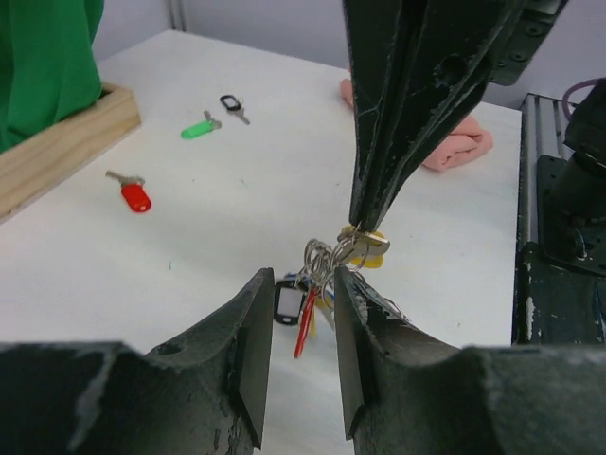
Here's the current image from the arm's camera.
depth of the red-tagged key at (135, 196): 40.1 cm
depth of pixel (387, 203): 15.1 cm
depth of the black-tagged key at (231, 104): 55.4 cm
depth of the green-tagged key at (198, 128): 50.3 cm
